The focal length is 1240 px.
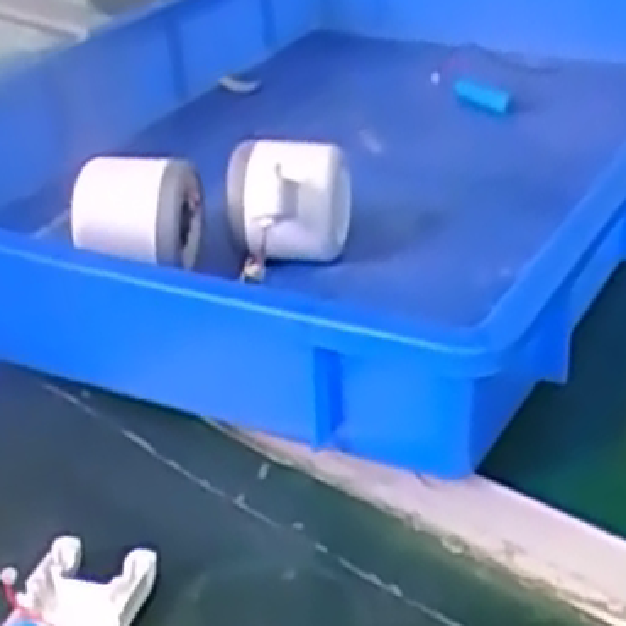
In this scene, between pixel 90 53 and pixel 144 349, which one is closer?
pixel 144 349

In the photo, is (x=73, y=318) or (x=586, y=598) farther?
(x=73, y=318)

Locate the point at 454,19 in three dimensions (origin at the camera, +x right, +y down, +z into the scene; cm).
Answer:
(10.8, -22.3, 95.6)

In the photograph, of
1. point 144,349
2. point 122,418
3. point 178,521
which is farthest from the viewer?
point 144,349

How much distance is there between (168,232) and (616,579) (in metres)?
0.273

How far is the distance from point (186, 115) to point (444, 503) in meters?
0.428

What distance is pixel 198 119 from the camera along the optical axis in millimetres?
817

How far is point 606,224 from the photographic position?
0.507 metres

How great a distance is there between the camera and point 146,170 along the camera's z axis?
1.923ft

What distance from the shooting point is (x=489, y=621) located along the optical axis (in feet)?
1.350

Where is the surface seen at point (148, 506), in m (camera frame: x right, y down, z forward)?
(-0.062, 0.073, 0.466)

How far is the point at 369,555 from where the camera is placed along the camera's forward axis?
0.445 metres

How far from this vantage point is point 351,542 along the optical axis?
451 millimetres

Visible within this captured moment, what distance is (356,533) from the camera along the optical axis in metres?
0.455

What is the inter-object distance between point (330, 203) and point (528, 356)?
0.178 metres

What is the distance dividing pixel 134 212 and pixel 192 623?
0.749ft

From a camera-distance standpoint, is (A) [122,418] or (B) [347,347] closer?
(B) [347,347]

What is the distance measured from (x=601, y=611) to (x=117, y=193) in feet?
0.980

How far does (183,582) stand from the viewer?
43.8 cm

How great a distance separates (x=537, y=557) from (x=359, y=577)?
6.3 centimetres

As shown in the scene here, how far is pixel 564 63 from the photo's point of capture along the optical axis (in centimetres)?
85.6

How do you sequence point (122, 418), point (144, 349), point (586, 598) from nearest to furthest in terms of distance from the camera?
point (586, 598), point (122, 418), point (144, 349)

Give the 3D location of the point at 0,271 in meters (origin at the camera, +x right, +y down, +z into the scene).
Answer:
(-0.131, -0.017, 0.523)
